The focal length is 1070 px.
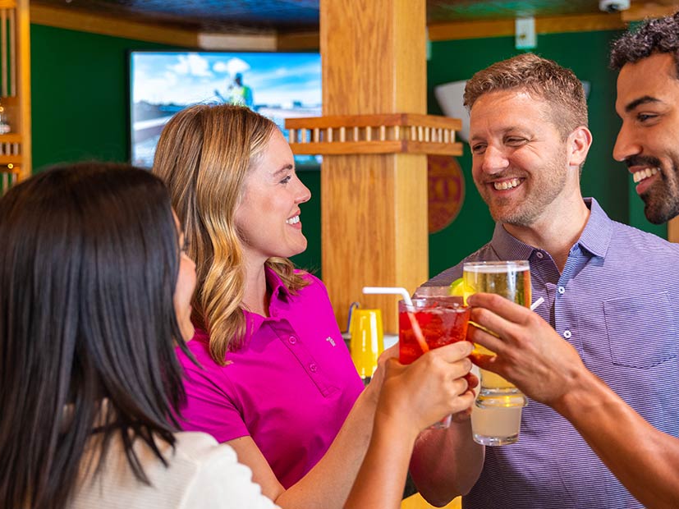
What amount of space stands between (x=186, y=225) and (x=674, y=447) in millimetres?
843

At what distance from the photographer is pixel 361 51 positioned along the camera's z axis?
3537mm

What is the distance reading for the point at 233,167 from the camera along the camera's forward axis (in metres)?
1.75

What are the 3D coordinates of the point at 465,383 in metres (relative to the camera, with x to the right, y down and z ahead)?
(0.17, 0.17, 1.44)

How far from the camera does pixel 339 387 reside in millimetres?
1801

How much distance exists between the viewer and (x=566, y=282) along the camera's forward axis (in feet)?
6.38

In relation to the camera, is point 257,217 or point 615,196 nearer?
point 257,217

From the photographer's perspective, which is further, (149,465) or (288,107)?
(288,107)

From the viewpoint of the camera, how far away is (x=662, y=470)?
1.28m

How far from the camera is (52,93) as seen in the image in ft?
21.8

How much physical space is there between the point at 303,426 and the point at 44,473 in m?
0.62

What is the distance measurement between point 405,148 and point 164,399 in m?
2.33

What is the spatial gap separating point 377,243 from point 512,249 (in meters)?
1.52

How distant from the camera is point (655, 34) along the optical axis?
4.80ft

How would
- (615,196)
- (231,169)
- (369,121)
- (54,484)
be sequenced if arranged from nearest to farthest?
(54,484)
(231,169)
(369,121)
(615,196)

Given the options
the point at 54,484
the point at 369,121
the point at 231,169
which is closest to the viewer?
the point at 54,484

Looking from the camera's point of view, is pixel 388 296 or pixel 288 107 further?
pixel 288 107

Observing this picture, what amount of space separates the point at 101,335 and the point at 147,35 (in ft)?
20.8

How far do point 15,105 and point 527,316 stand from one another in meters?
3.58

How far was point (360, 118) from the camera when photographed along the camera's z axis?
137 inches

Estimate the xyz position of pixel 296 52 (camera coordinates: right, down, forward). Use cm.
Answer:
(-29, -140, 736)

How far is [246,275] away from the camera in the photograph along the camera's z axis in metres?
1.81

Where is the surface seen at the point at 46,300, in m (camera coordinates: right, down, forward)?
(-0.32, 0.05, 1.15)
